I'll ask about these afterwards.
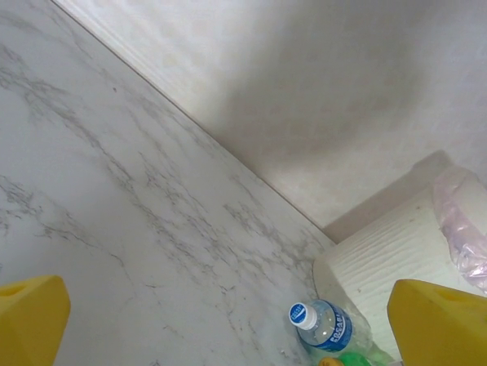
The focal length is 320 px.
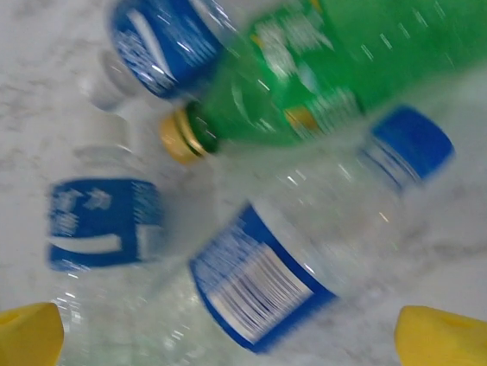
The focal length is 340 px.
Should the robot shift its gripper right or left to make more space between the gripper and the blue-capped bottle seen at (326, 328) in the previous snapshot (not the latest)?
Left.

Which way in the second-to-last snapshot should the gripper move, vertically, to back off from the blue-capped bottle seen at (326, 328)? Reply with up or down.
Up.

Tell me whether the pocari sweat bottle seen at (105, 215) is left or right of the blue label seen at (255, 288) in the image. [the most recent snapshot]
Left.

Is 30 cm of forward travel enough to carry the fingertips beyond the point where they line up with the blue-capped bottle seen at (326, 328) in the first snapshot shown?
Yes.

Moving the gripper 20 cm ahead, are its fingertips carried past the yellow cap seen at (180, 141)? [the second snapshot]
Yes.

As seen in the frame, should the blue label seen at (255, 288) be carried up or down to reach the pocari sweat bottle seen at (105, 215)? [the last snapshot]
Up.

